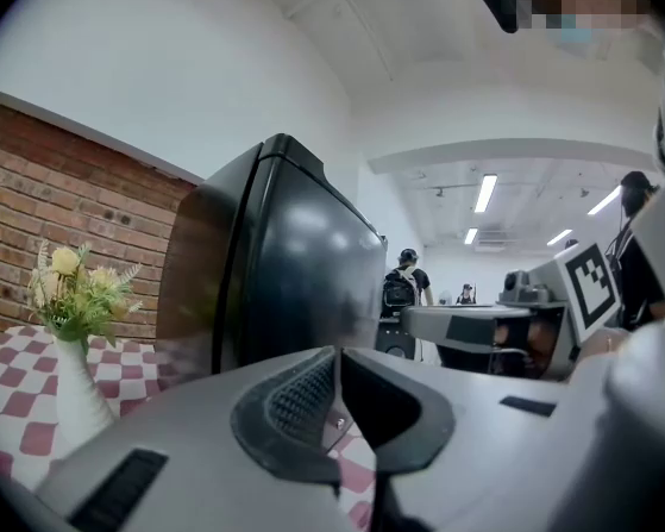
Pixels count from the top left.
i need the depth for pixel column 502, row 275
No need to be exact. Write numbers in words.
three thousand nine hundred twenty-seven millimetres
Which object has the greater depth, pixel column 411, row 139 or pixel column 213, row 138?
pixel column 411, row 139
Where in the image can you see a fridge?
column 280, row 266
